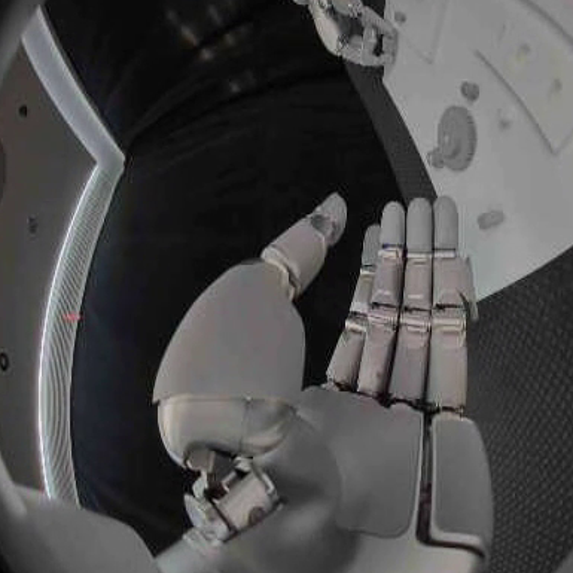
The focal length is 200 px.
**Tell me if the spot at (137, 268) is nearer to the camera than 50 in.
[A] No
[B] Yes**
B

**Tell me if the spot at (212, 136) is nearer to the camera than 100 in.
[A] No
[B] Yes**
B

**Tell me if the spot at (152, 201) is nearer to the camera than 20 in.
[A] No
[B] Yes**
A

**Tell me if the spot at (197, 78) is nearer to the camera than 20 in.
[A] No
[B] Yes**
A

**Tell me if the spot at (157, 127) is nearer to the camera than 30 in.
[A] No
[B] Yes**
A

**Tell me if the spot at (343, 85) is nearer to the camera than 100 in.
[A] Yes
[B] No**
A

